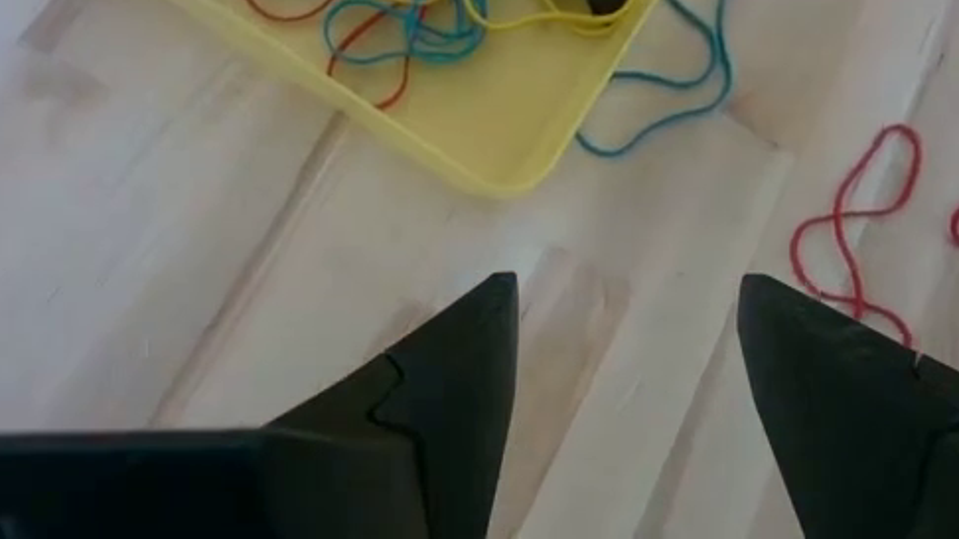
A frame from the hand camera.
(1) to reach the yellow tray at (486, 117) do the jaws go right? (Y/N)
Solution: N.
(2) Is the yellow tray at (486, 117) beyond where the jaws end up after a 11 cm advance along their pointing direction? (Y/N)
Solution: Y.
